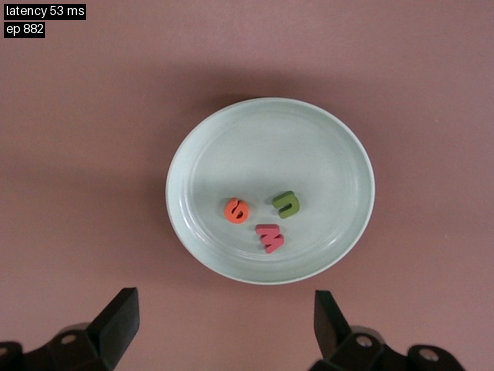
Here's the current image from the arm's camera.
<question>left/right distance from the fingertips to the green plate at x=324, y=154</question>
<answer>Right by 8.5 centimeters</answer>
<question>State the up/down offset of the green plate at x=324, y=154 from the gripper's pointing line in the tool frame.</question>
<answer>Up by 7.5 centimeters</answer>
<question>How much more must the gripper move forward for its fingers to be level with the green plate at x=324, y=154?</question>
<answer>13.3 centimeters</answer>
